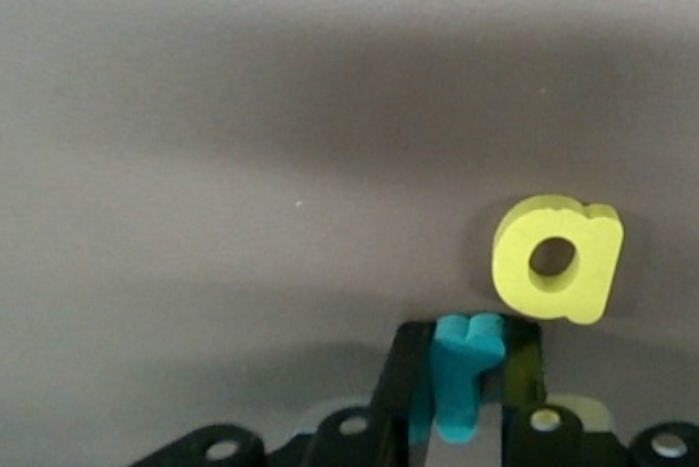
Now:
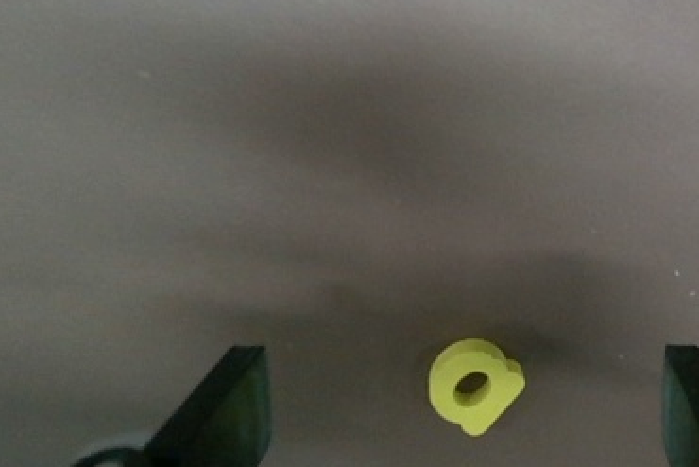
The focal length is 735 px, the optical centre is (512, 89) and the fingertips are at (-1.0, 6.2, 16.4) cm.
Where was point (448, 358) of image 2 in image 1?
[505, 228]
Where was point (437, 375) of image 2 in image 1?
[498, 255]
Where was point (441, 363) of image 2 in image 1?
[499, 238]
